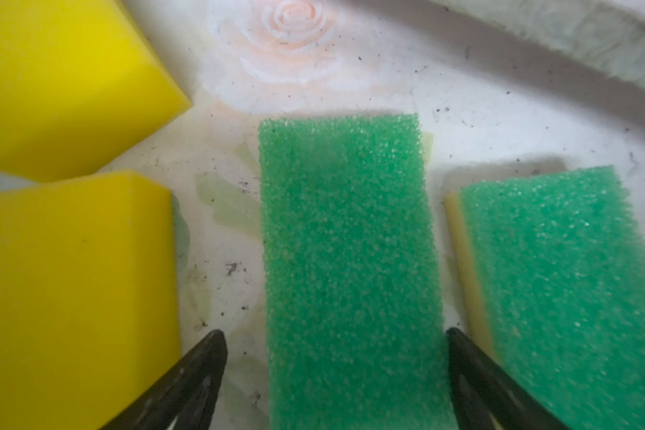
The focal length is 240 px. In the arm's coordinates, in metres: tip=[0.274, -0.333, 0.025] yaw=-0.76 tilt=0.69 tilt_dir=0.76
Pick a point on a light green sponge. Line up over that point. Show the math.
Light green sponge: at (350, 268)
Going straight down, the gripper lands at: (333, 347)
Error right in the picture ≈ 0.005 m
Error up in the picture ≈ 0.028 m
Picture right, in the arm's axes = (cos(yaw), sin(yaw)) = (cos(-0.76), sin(-0.76)) = (0.725, -0.689)
Picture up, in the arm's axes = (-sin(yaw), cos(yaw)) = (0.689, 0.725)
Move = error right × picture right + error up × picture up = 0.005 × (0.725, -0.689) + 0.028 × (0.689, 0.725) = (0.023, 0.017) m
New position = tip + move = (0.274, -0.333) + (0.023, 0.017) = (0.297, -0.316) m
Length of the move = √(0.023² + 0.017²) = 0.029 m
Lined up before moving (within 0.02 m)? 0.029 ≥ 0.02, so no
